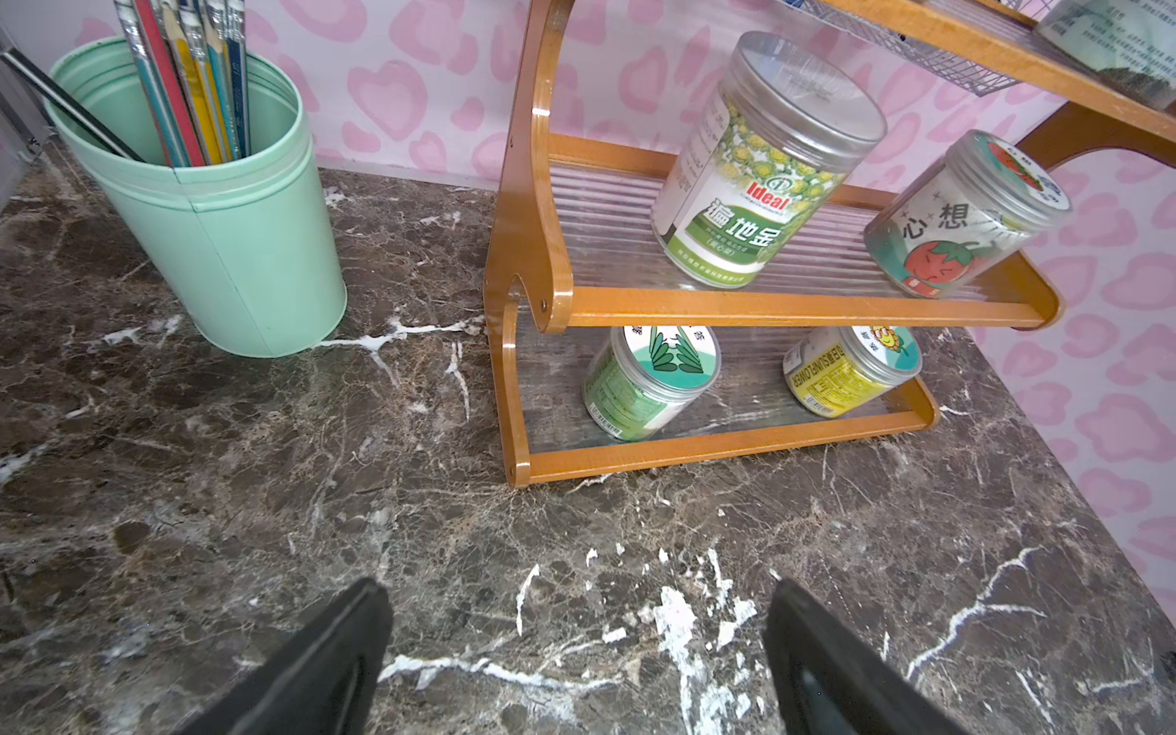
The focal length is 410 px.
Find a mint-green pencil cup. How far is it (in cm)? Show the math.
Location: (230, 225)
Endpoints: (136, 238), (305, 117)
Span in pixels = √((305 − 136)² + (238 − 117)²) = 208 px
Actual span ≈ 10.9 cm
Depth = focal length × actual span ÷ span in pixels = 410 × 10.9 ÷ 208 = 21.5 cm
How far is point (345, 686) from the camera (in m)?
0.08
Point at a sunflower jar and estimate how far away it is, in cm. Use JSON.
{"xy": [790, 126], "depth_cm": 18.5}
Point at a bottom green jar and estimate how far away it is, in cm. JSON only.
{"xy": [655, 365], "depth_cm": 28.6}
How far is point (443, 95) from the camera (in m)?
0.42
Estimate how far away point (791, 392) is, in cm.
45.5
